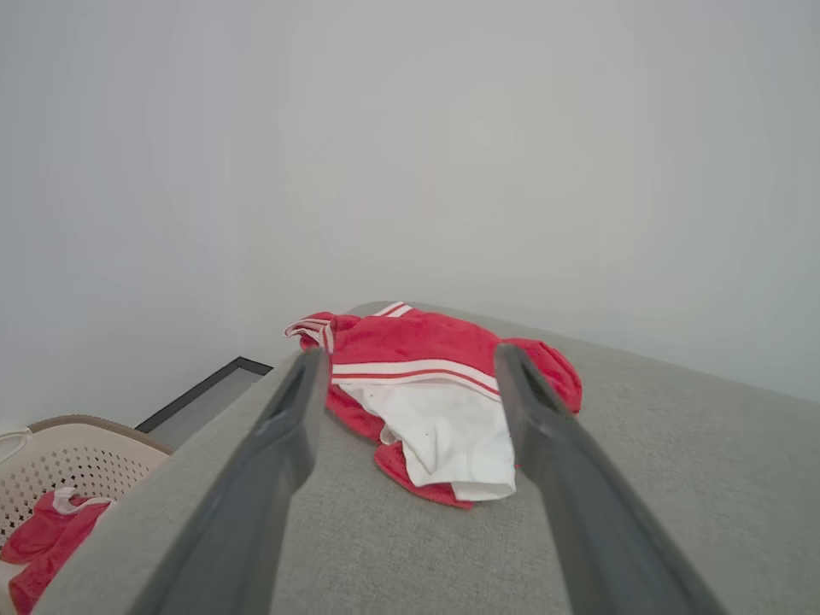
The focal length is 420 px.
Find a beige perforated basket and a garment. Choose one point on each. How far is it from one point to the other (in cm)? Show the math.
Beige perforated basket: pixel (79, 451), depth ≈ 59.2 cm
Garment: pixel (412, 394), depth ≈ 29.1 cm
Difference across the image ≈ 51.1 cm
Depth difference = 59.2 − 29.1 = 30.1 cm
Straight-line distance = √(difference across the image² + depth difference²) = √(51.1² + 30.1²) = 59.3 cm
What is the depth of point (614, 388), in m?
0.38
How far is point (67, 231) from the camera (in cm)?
54.5
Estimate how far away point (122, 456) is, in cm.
59.3
